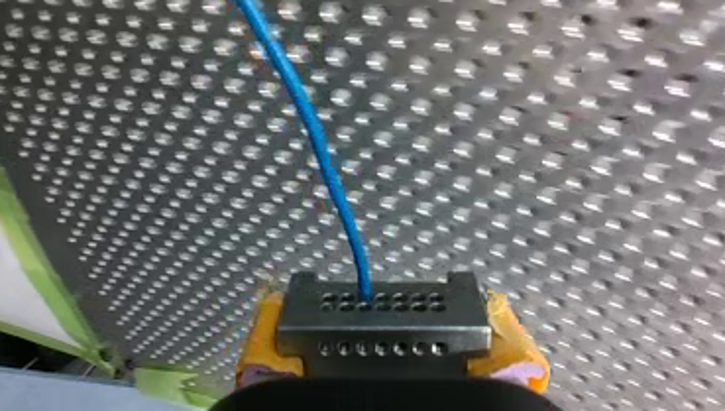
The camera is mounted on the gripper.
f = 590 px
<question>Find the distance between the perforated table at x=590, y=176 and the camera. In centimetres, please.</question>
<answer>Around 25.5 cm.</answer>
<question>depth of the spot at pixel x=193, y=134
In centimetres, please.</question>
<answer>About 33.6 cm.</answer>
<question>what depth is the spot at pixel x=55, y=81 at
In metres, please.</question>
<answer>Looks like 0.353 m.</answer>
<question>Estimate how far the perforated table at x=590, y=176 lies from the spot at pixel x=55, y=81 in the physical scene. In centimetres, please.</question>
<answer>The distance is about 30.0 cm.</answer>
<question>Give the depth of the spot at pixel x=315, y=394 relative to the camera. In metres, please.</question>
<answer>That's 0.080 m.</answer>
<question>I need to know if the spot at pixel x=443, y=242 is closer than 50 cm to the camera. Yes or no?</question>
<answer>Yes.</answer>
